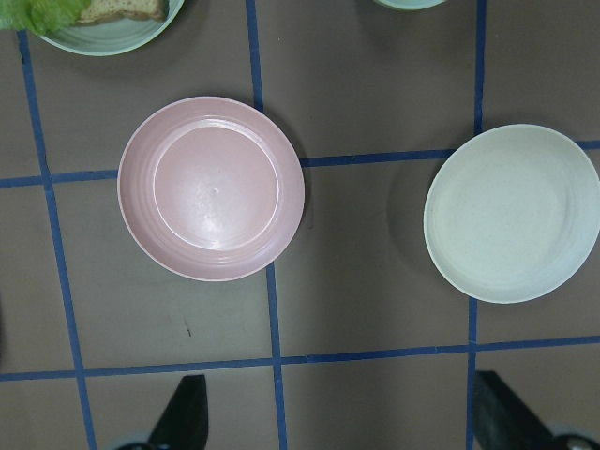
The width of the pink plate at pixel [210, 187] is 206 millimeters.
From the lens, the cream plate at pixel [511, 214] is about 504 millimeters away.
Straight-line distance, the pink plate at pixel [210, 187] to the cream plate at pixel [511, 214]: 346 millimeters.
